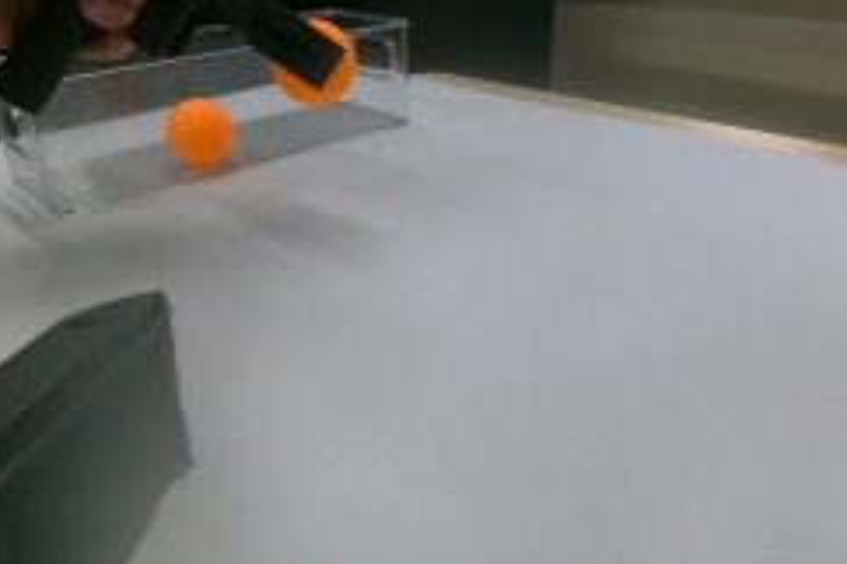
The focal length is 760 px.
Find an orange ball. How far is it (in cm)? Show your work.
Position in the image: (197, 124)
Opposite edges: (199, 99), (199, 166)
Span in pixels = 166 - 99 = 67 px
Real span ≈ 3.9 cm
Distance = focal length × real span / span in pixels = 760 × 3.9 / 67 = 44.2 cm
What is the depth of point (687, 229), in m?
0.37
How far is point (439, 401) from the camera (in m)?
0.25
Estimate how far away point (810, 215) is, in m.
0.38
